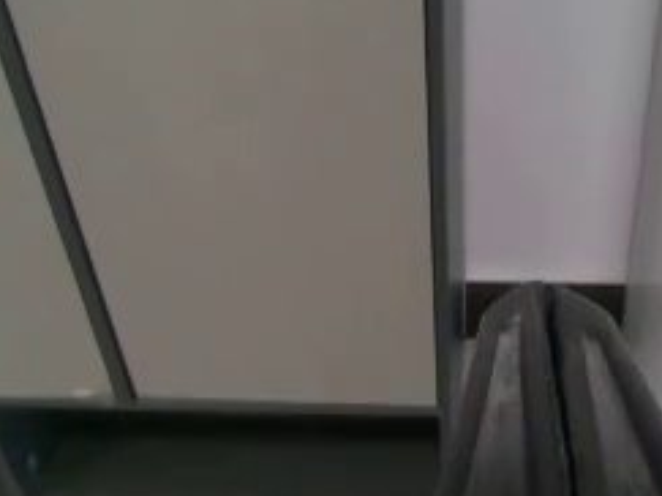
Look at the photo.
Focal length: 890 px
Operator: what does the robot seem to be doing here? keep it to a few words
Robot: facing a panelled surface, task unclear
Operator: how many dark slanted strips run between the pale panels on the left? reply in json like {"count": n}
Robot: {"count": 1}
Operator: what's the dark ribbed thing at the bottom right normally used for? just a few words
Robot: gripping and picking things up
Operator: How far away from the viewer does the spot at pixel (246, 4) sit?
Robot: Roughly 44.9 cm.
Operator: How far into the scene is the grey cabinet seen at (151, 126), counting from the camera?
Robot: Roughly 49.2 cm.
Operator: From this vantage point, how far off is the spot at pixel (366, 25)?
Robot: Roughly 44.4 cm.
